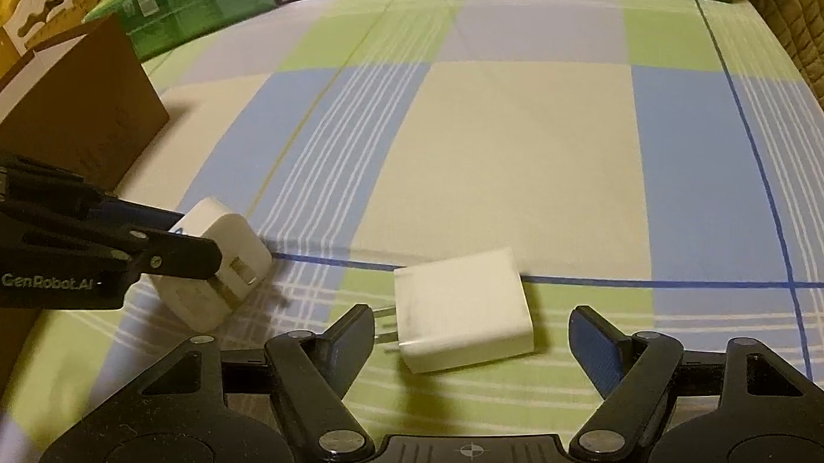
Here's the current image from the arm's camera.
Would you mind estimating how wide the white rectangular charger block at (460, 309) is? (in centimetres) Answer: 5.0 cm
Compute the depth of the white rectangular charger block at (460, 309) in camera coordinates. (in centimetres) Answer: 16.6 cm
